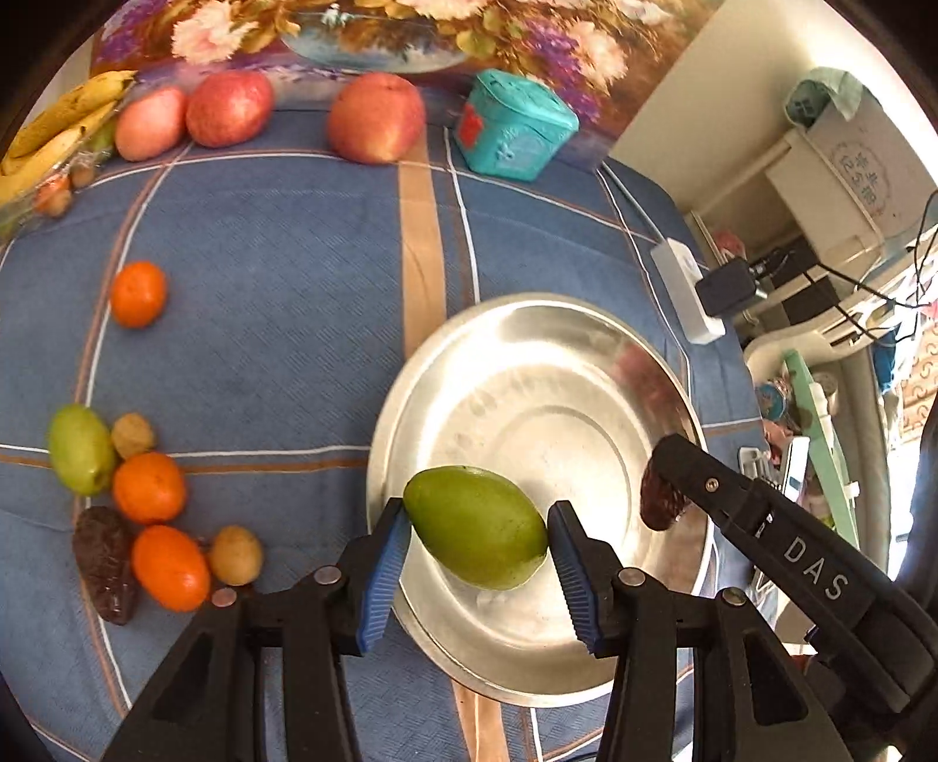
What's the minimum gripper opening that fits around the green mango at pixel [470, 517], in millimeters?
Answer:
around 34mm
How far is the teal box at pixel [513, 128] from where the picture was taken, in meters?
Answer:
around 0.208m
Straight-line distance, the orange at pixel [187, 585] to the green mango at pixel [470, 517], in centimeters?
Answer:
around 11.5cm
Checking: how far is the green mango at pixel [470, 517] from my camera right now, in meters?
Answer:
around 0.099m
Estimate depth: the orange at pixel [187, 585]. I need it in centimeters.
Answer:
around 9.3cm
